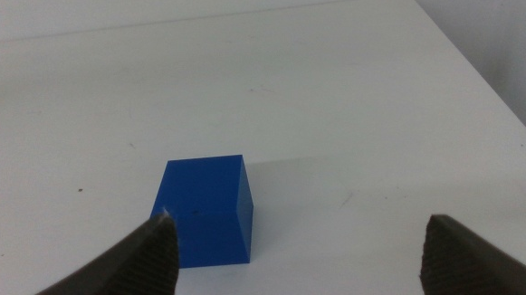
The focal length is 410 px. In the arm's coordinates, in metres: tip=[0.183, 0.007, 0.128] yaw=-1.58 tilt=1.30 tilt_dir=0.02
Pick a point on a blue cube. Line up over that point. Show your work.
Blue cube: at (205, 209)
Spot straight below the gripper: below the picture
Gap right in the picture: about -0.058 m
Gap up in the picture: about 0.090 m
Picture right, in the arm's axes = (cos(yaw), sin(yaw)) = (cos(-1.58), sin(-1.58)) = (-0.009, -1.000)
Picture up, in the arm's axes = (-sin(yaw), cos(yaw)) = (1.000, -0.009)
Move = gap right * picture right + gap up * picture up = -0.058 * (-0.009, -1.000) + 0.090 * (1.000, -0.009) = (0.091, 0.057) m
New position = tip + move = (0.183, 0.007) + (0.091, 0.057) = (0.274, 0.064) m
Distance to move = sqrt(0.091^2 + 0.057^2) = 0.107 m
Lined up already (within 0.02 m)? 0.107 >= 0.02, so no
